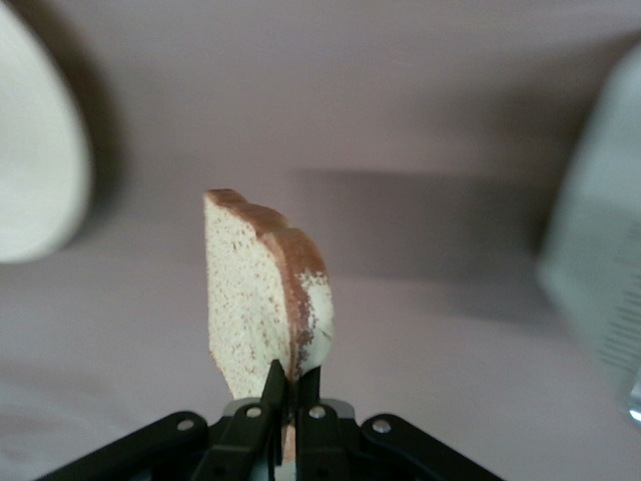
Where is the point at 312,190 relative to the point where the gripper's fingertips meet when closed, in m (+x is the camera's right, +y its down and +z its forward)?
(0.001, -0.110, 0.219)

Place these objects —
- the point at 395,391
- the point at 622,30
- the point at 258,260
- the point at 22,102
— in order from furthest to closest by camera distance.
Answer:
1. the point at 395,391
2. the point at 22,102
3. the point at 622,30
4. the point at 258,260

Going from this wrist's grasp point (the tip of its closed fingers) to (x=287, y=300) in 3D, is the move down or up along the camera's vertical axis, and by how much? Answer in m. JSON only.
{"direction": "up", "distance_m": 0.040}

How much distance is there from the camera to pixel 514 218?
37.5 centimetres

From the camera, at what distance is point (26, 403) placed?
60.6cm

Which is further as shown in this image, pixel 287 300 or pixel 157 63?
pixel 157 63

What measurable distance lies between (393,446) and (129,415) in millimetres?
629

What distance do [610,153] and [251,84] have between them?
293 millimetres

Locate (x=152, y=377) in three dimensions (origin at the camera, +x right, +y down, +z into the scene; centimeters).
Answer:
(-24.1, 19.1, 54.5)

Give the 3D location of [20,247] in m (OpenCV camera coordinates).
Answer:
(-0.327, 0.005, 0.415)

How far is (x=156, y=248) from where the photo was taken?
435 mm

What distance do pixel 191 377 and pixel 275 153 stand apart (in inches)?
13.76

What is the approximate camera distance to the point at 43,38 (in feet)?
1.107

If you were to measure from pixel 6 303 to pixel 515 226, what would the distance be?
0.619 metres

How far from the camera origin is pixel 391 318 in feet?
1.484

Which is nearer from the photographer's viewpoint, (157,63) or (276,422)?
(276,422)

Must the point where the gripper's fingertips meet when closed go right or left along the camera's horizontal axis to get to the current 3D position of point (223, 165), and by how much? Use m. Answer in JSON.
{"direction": "left", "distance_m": 0.086}

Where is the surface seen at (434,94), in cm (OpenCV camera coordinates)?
(9.4, -12.5, 32.8)

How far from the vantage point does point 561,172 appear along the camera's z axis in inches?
13.71

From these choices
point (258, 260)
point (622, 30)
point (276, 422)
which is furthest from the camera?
point (622, 30)

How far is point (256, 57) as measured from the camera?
0.327m

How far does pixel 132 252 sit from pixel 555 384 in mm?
535

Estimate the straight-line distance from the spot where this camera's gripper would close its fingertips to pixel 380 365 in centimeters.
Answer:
35.1

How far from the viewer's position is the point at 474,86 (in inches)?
12.65

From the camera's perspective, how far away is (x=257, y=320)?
160 mm

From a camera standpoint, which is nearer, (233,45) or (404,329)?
(233,45)

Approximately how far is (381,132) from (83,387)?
564mm
